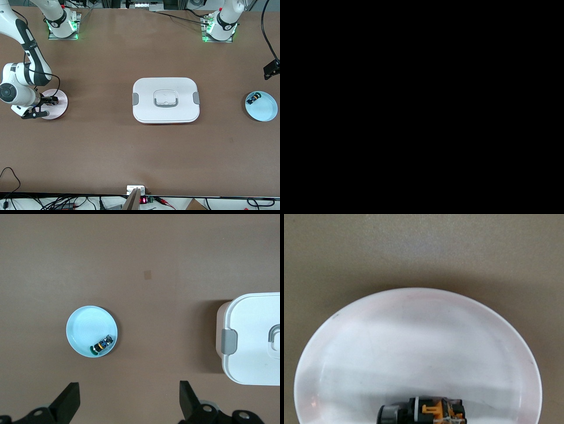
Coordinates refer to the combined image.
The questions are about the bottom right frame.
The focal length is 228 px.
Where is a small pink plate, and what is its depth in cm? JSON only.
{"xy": [419, 343], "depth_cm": 17.2}
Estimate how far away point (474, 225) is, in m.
0.15
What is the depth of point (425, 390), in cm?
18.7
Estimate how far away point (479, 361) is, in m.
0.18
